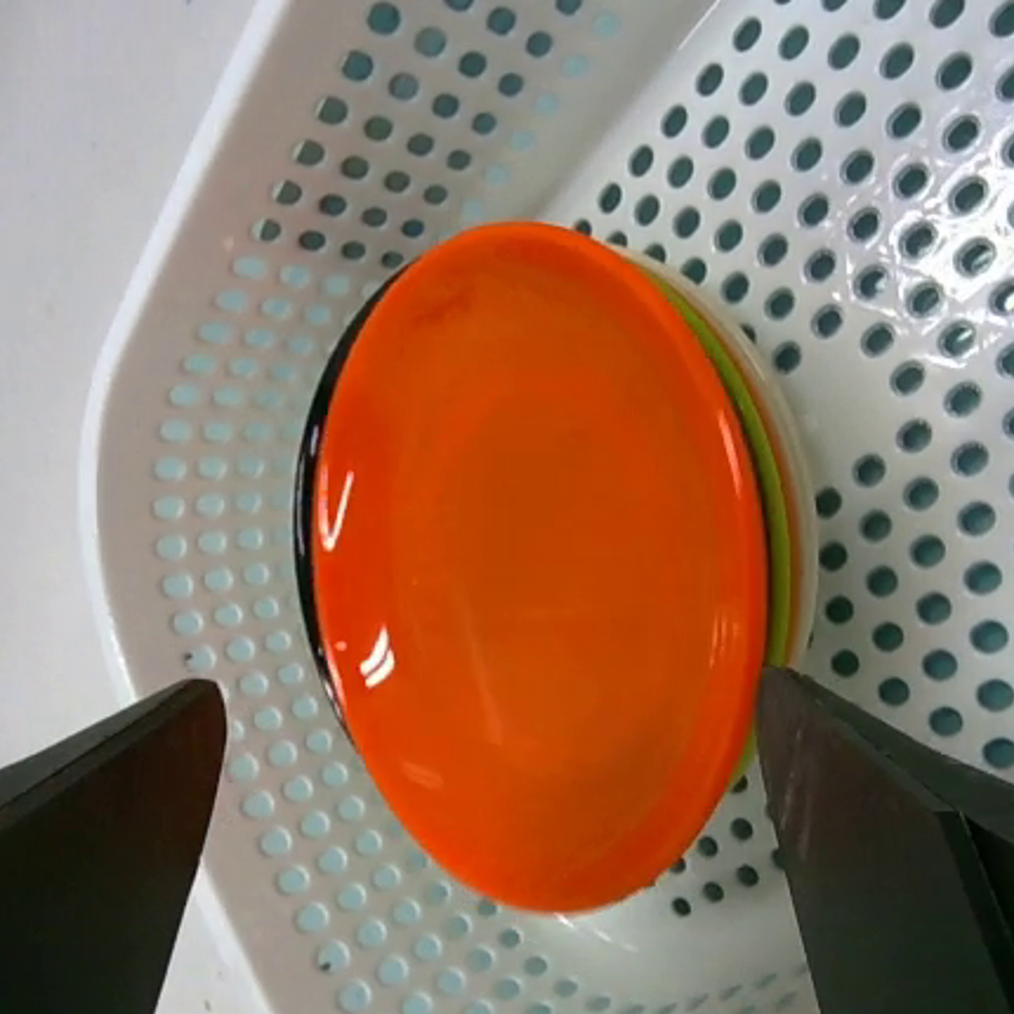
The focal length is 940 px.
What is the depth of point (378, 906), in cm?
26.0
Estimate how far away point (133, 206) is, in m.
0.396
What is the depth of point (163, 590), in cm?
27.3
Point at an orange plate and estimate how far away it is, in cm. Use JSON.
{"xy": [541, 560], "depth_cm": 22.3}
